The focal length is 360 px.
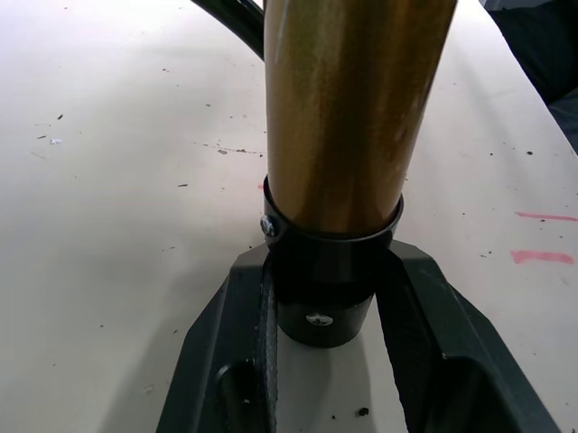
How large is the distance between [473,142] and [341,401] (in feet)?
0.42

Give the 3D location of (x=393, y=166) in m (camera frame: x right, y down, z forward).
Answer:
(0.018, -0.009, 0.063)

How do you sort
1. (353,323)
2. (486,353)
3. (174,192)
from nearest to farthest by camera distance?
(486,353) < (353,323) < (174,192)

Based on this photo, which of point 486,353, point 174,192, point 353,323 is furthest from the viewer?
point 174,192

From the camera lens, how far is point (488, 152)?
0.15 meters

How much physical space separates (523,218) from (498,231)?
13mm

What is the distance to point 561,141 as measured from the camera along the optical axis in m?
0.16

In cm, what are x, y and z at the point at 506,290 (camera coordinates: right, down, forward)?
(6.7, 2.3, 11.1)

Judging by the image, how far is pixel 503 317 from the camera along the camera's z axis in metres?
0.10

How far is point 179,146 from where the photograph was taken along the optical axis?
14.5 cm

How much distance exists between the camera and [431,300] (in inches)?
2.56

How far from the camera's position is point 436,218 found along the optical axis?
13.1cm

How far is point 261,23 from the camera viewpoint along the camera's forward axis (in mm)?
70

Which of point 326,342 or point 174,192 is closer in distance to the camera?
point 326,342

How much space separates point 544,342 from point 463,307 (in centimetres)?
5.5

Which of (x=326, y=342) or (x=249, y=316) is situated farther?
(x=326, y=342)

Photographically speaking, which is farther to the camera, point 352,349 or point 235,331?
point 352,349

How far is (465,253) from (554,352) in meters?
0.04

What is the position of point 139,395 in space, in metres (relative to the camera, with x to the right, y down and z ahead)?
(-0.036, 0.043, 0.086)

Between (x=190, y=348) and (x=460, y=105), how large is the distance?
17.3cm

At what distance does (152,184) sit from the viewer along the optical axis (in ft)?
0.43

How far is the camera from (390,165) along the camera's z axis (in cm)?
6.2

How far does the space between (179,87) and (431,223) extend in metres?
0.13
